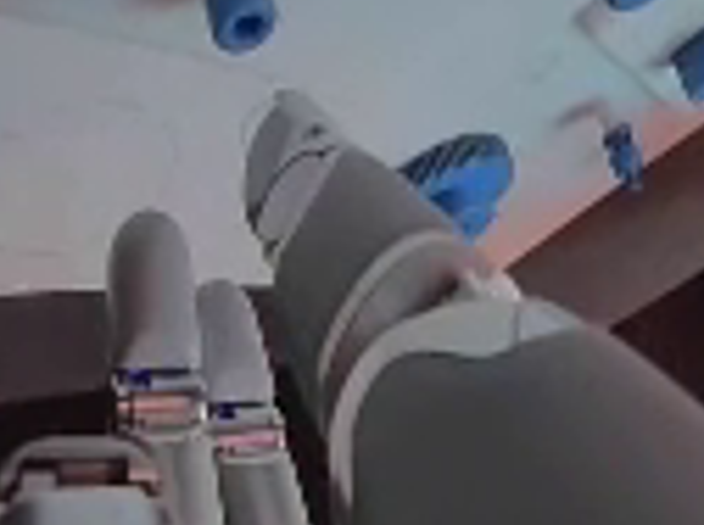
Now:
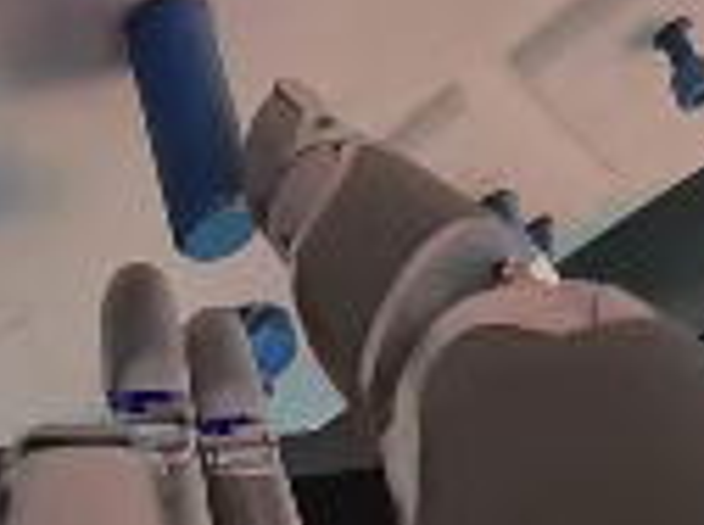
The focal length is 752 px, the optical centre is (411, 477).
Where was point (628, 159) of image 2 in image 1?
out of view
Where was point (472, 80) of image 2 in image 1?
out of view
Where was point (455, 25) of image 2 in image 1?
out of view
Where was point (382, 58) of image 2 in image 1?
out of view
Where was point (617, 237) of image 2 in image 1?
out of view
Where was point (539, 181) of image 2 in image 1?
out of view
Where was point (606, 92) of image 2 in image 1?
out of view
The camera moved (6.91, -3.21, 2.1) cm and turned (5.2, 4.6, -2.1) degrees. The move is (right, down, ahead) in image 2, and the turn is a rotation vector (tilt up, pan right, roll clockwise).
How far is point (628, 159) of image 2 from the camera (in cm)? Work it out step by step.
Same point in image 1: out of view, so can't triangulate
Depth ~ 27.4 cm
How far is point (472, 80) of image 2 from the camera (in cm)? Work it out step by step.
Same point in image 1: out of view, so can't triangulate
Depth ~ 19.9 cm
